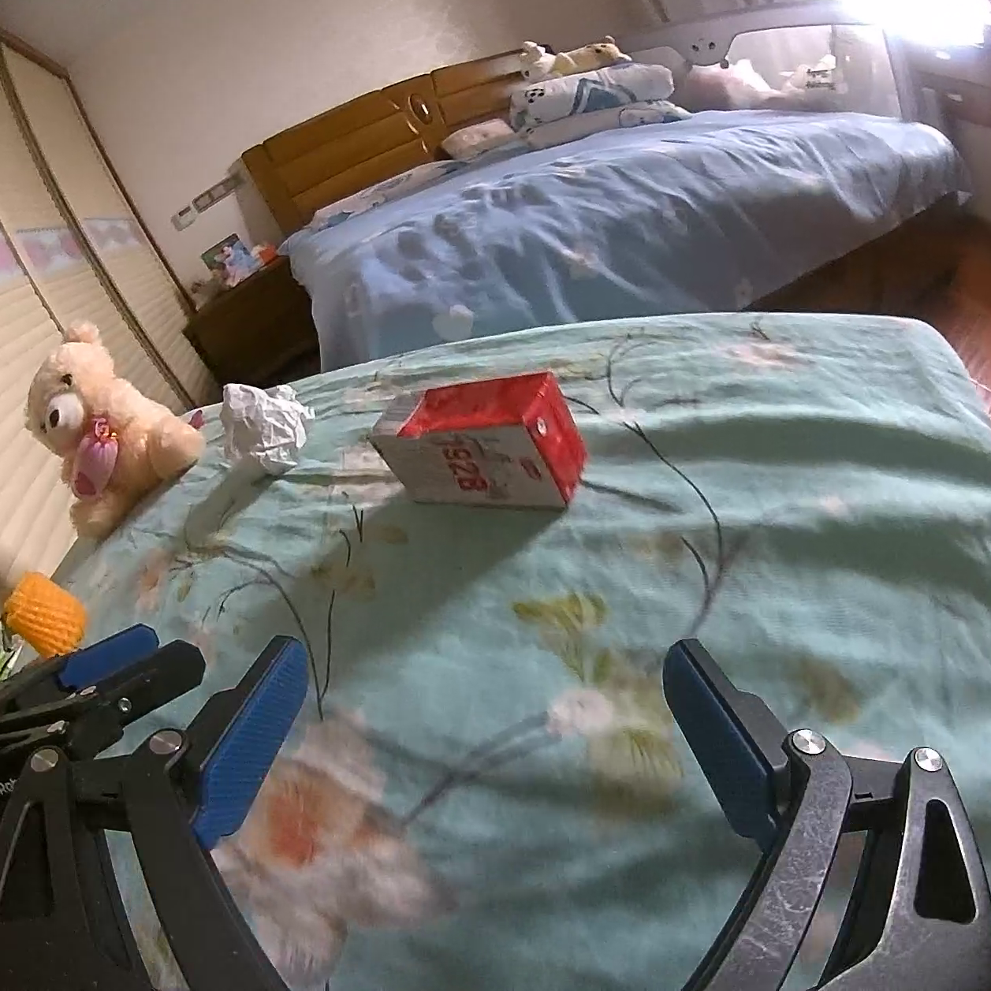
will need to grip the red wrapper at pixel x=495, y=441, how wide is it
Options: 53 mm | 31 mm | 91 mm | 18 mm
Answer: 53 mm
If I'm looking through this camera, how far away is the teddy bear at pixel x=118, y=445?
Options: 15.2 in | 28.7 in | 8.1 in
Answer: 15.2 in
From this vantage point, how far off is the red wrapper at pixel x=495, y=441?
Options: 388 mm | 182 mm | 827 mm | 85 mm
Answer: 182 mm
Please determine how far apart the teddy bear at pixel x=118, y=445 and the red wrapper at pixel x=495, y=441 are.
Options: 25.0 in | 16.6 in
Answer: 16.6 in
